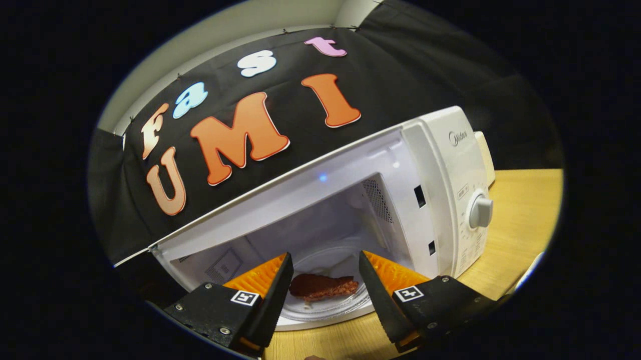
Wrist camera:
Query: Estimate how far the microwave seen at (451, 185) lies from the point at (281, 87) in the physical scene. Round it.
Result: 66 cm
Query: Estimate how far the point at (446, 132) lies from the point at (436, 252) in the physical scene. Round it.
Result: 15 cm
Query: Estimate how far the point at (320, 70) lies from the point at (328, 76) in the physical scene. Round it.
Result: 6 cm
